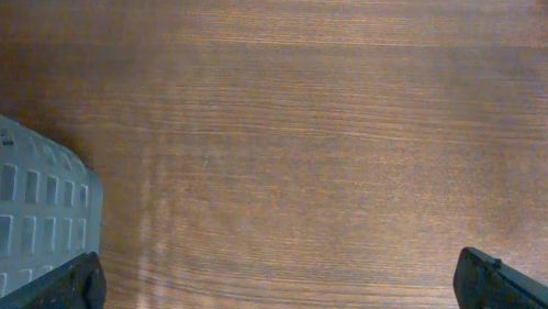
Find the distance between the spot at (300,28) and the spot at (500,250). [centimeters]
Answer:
30.3 centimeters
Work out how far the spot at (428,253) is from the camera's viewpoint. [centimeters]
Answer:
33.2 centimeters
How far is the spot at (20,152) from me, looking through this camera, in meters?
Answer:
0.258 meters
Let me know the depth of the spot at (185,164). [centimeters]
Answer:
38.6 centimeters
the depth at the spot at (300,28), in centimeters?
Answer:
40.2 centimeters
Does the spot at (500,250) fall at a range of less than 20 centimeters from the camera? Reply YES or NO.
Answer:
NO
